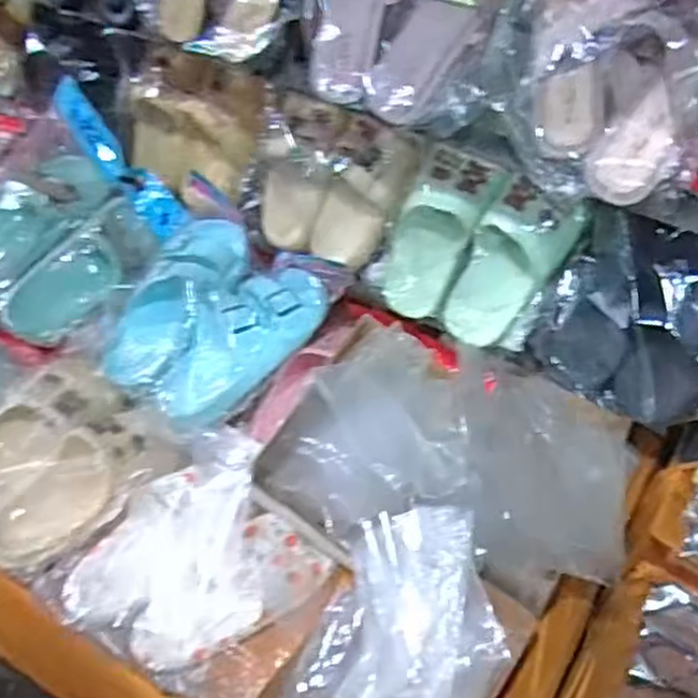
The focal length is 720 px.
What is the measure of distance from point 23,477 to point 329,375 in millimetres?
344

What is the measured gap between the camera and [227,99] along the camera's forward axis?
34.61 inches

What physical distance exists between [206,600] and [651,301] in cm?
52.0

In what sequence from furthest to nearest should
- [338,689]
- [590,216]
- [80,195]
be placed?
[80,195], [590,216], [338,689]

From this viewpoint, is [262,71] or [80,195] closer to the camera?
[262,71]

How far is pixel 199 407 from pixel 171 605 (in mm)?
222

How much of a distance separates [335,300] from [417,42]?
334 millimetres

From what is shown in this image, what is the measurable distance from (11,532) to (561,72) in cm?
68.5

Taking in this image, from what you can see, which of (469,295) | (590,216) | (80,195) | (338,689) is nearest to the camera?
(338,689)

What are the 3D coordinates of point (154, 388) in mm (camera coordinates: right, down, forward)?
(-228, 46, 844)

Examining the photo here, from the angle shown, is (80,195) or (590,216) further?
(80,195)

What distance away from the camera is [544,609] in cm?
71.0

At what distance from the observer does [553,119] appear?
0.647m

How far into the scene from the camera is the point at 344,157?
0.828 meters

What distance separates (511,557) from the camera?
705mm

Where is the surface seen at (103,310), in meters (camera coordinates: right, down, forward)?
(-0.295, -0.046, 0.871)

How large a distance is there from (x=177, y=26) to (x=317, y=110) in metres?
0.176

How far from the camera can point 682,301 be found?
2.227 feet

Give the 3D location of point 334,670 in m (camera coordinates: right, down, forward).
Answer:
(-0.013, 0.281, 0.633)

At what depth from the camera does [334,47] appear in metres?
0.699

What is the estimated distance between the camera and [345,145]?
83.7 cm

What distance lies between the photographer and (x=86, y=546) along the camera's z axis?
2.413 feet
